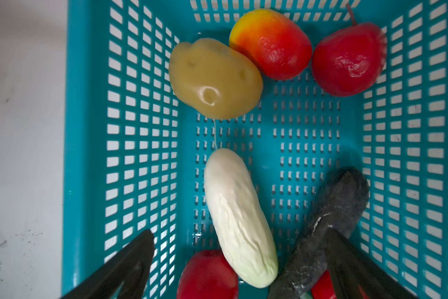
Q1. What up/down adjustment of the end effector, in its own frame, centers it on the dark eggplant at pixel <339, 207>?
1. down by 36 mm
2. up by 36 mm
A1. 1

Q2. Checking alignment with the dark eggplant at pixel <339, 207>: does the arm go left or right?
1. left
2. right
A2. 2

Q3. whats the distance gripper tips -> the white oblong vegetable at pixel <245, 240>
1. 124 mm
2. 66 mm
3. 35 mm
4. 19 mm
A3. 2

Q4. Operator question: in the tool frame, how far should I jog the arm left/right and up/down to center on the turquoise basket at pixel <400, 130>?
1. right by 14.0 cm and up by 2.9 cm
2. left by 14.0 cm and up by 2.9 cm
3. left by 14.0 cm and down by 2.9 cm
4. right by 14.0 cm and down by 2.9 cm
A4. 1

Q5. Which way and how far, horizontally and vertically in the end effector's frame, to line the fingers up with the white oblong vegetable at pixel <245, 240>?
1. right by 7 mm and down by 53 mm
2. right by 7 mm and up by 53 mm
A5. 1

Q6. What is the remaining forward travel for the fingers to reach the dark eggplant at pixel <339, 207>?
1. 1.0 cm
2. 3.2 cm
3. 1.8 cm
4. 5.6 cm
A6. 4

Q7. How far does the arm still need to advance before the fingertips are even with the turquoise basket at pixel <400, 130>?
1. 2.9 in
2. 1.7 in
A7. 1

